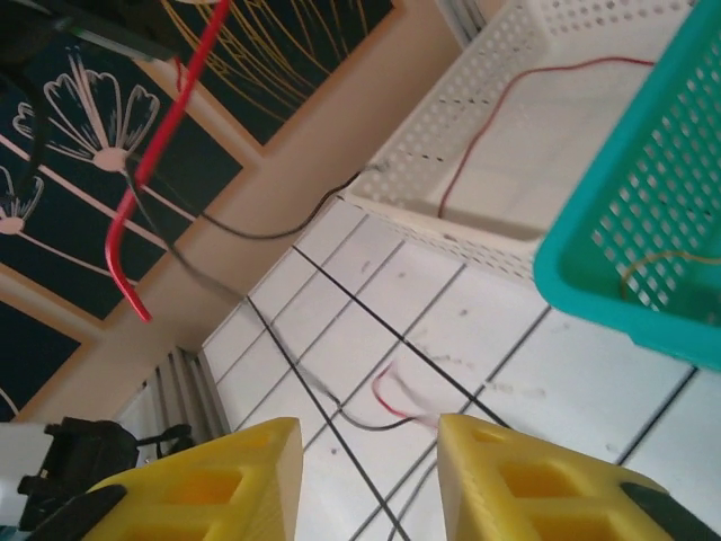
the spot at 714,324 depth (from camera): 25.3 cm
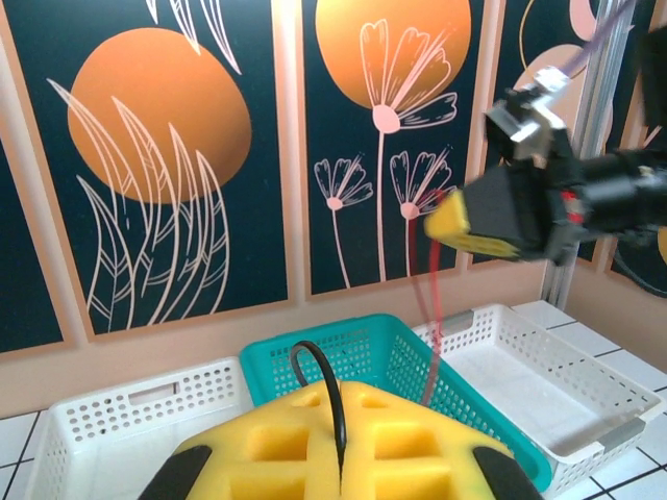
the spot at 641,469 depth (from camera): 53.1 cm
